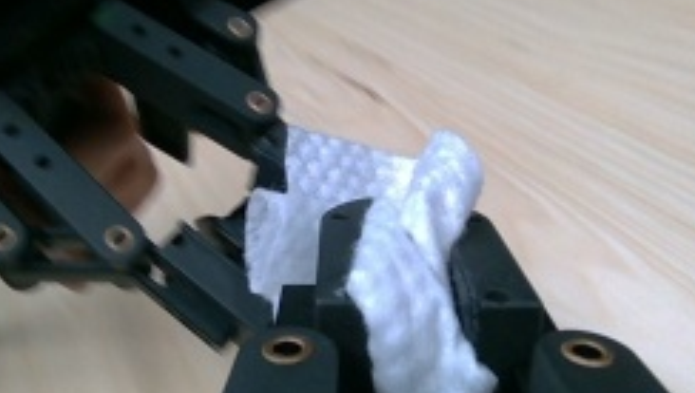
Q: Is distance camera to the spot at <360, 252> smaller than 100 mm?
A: yep
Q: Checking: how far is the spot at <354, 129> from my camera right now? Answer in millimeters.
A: 341 mm
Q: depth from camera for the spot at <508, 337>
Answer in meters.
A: 0.076 m
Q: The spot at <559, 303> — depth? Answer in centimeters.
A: 22.1 cm
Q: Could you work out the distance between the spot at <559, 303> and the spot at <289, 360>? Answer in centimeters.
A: 17.6 cm
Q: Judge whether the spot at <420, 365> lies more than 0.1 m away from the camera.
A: nope
